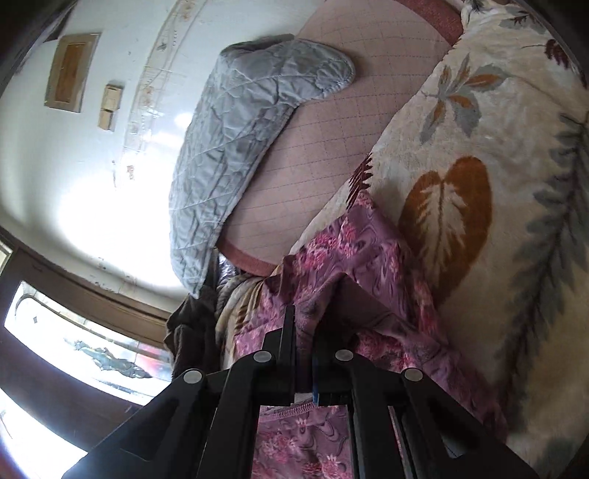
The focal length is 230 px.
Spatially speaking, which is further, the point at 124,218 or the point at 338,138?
the point at 124,218

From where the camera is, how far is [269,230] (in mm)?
485

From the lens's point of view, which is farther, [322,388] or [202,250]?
[202,250]

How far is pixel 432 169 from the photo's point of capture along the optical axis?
20.3cm

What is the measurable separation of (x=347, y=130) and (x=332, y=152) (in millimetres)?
48

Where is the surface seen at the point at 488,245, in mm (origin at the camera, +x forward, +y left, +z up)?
(131, -151, 4)

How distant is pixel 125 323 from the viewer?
0.92 m

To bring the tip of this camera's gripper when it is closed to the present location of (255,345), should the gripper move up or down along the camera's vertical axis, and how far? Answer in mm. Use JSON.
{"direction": "down", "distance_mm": 151}

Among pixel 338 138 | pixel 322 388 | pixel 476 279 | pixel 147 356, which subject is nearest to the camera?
pixel 322 388

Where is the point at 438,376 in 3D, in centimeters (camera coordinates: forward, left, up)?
(10.7, -9.0, -8.0)

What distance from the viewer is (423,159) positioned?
0.711 ft

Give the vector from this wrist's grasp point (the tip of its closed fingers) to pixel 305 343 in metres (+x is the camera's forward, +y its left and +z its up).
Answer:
(-0.035, -0.003, -0.004)

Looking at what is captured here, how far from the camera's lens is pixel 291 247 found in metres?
0.49

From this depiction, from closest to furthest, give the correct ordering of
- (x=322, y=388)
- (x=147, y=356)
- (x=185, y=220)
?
(x=322, y=388), (x=185, y=220), (x=147, y=356)

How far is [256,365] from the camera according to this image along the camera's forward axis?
0.07 m

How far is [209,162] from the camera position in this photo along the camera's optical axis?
0.33 meters

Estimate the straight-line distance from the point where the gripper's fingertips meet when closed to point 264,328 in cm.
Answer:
31.3

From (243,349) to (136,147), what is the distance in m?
0.71

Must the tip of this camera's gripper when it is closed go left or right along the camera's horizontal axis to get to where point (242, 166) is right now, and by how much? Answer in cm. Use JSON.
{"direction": "left", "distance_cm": 9.0}

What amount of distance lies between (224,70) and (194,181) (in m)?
0.20

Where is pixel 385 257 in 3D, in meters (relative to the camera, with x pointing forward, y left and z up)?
(0.202, -0.083, -0.006)

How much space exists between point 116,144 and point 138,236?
444mm

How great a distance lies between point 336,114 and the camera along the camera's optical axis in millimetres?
314

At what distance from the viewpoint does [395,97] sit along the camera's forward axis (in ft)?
0.92

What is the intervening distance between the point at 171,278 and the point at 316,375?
1.20 meters

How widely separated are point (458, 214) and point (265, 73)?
306 mm

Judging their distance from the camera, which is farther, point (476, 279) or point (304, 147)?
point (304, 147)
